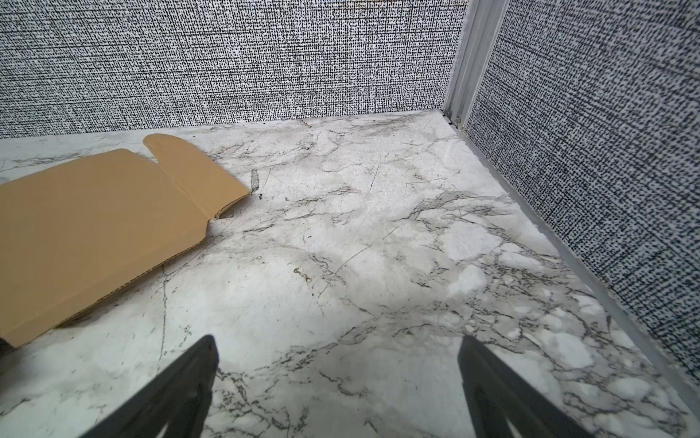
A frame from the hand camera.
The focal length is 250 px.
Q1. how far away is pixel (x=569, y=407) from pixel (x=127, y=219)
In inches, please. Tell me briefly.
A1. Looks like 14.9 inches.

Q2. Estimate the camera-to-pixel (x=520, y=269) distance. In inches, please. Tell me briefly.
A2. Estimated at 8.2 inches.

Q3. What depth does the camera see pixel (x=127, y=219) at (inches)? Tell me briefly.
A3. I'd estimate 9.7 inches.

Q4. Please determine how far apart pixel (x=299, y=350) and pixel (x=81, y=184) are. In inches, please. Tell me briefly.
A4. About 12.4 inches apart.

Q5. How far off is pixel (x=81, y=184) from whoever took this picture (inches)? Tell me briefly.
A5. 11.0 inches.

